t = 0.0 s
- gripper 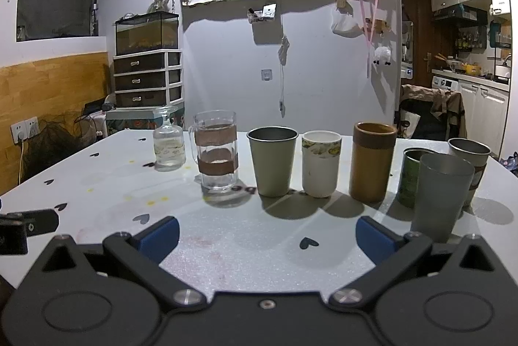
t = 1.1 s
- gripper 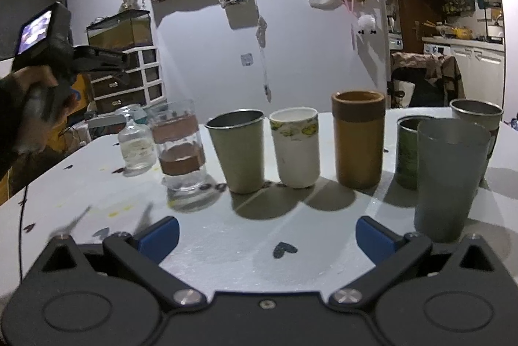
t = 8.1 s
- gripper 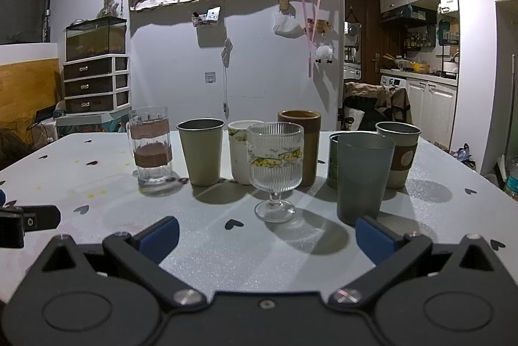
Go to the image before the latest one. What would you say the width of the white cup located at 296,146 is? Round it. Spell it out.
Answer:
six centimetres
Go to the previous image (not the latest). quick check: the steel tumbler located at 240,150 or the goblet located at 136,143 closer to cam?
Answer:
the steel tumbler
